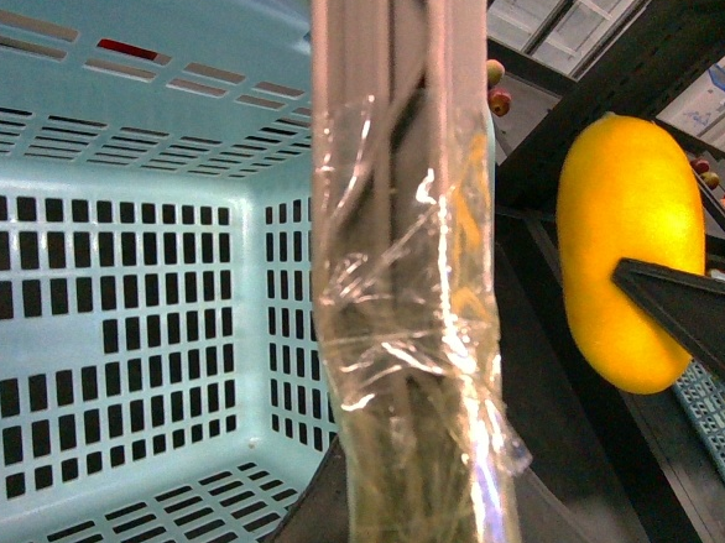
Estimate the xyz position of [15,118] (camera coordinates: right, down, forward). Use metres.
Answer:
(-0.148, -0.065, 0.209)

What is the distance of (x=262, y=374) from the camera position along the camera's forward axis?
1.210 ft

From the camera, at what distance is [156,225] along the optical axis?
0.327 metres

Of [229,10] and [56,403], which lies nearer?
[229,10]

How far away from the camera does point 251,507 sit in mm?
294

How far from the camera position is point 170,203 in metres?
0.332

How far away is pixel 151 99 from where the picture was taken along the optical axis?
20.3 cm

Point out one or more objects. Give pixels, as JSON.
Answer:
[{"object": "pale panel", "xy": [708, 103]}]

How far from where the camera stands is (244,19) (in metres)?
0.159

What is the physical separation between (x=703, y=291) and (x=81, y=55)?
0.217 metres

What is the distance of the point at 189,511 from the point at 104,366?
10.5 cm

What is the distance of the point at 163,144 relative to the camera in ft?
0.856

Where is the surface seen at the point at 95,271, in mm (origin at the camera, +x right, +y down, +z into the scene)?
(-167, 0, 306)

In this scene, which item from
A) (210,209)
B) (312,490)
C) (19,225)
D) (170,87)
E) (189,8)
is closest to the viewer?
(312,490)

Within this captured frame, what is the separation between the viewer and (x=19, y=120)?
0.211 metres

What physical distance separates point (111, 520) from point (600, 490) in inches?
29.20

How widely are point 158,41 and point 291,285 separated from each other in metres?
0.192

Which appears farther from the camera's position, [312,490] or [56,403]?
[56,403]
